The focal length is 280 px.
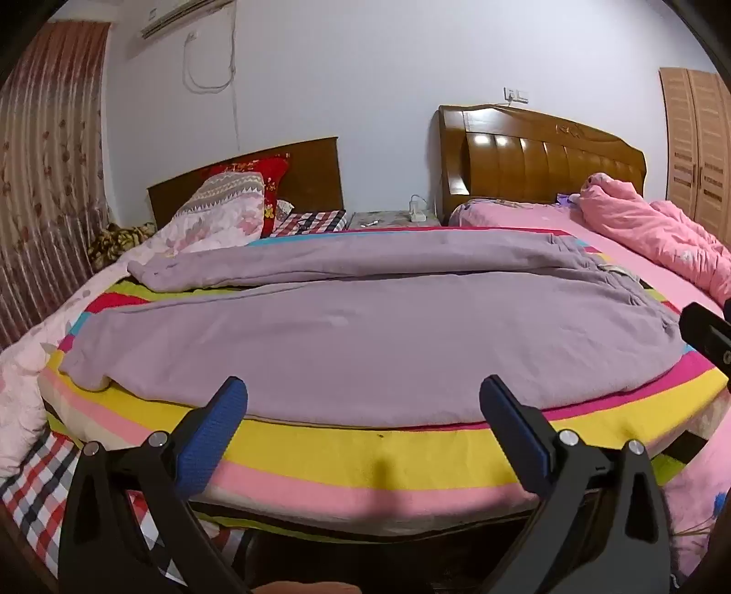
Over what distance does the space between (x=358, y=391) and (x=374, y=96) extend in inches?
67.87

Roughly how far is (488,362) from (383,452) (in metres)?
0.124

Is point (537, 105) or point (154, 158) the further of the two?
point (154, 158)

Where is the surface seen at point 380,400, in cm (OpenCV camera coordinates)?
(1.2, 7.6, 20.6)

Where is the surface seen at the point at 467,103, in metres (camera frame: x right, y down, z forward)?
(0.627, -1.204, 1.337)

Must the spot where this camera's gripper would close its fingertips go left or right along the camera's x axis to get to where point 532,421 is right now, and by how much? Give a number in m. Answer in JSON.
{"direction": "right", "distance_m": 0.053}

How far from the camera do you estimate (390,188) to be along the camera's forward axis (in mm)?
1651

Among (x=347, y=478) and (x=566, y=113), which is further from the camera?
(x=566, y=113)

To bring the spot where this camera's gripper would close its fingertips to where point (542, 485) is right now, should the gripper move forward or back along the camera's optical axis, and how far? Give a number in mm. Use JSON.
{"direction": "back", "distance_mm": 77}

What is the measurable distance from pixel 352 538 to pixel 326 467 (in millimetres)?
54

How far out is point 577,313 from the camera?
0.884 feet

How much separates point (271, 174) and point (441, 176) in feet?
3.334

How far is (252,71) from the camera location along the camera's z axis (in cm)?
126.2

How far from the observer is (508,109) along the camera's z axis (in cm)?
126.2

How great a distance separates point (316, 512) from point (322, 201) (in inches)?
68.10

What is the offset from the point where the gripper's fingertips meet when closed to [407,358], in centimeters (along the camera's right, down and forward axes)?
(3.9, 1.7, 11.5)

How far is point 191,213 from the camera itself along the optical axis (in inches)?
51.56

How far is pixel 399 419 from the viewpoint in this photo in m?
0.188

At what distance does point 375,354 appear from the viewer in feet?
0.835

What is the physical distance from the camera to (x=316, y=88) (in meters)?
1.343

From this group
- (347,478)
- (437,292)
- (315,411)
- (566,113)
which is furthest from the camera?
(566,113)

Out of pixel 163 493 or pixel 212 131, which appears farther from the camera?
pixel 212 131

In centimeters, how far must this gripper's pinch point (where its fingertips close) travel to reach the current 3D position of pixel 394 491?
8.1

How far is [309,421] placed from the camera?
0.192m

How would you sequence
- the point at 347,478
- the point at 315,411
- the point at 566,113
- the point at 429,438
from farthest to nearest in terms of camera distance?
the point at 566,113 > the point at 315,411 > the point at 429,438 > the point at 347,478

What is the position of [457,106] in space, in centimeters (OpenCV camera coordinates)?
(55.0, -115.4, 132.5)

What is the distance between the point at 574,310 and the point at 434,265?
0.672 feet
